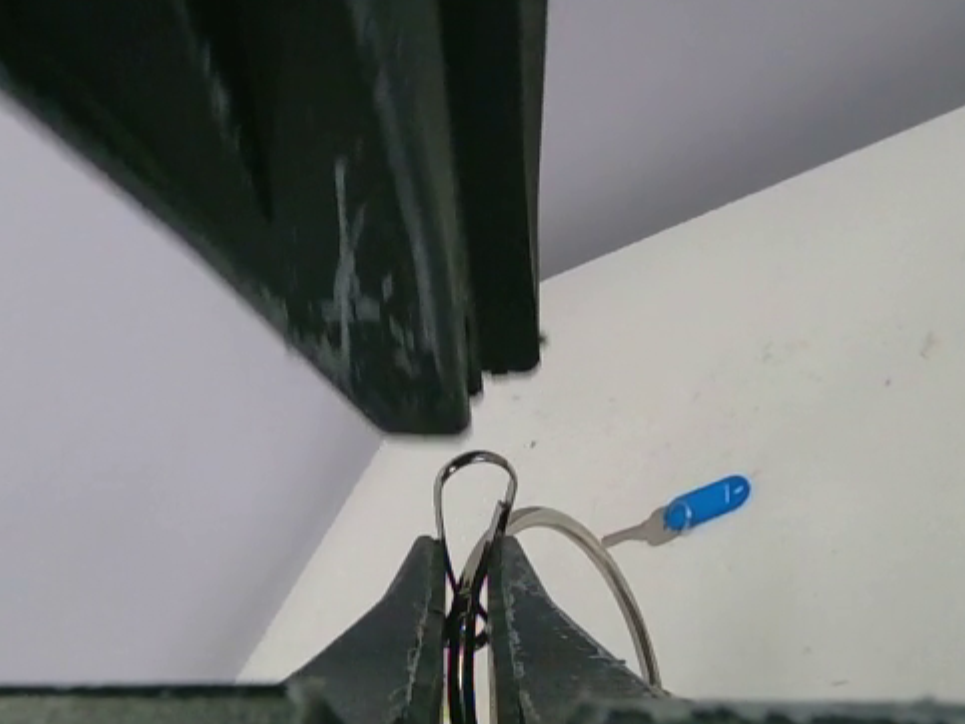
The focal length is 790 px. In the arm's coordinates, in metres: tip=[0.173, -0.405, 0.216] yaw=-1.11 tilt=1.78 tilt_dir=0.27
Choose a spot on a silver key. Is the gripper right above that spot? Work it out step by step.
Silver key: at (650, 531)
Where the gripper would land: below the image
Offset right in the image ≈ -0.045 m
Offset up in the image ≈ 0.218 m
Image right, in the arm's axes = (cos(yaw), sin(yaw)) = (cos(-1.11), sin(-1.11)) = (0.445, -0.896)
Image up, in the arm's axes = (-sin(yaw), cos(yaw)) = (0.896, 0.445)
Move = offset right × image right + offset up × image up = -0.045 × (0.445, -0.896) + 0.218 × (0.896, 0.445) = (0.175, 0.137) m
Goal = tip + move = (0.173, -0.405) + (0.175, 0.137) = (0.348, -0.268) m
Length of the move = √(0.175² + 0.137²) = 0.222 m
Lined up (within 0.02 m)? 0.222 ≥ 0.02, so no
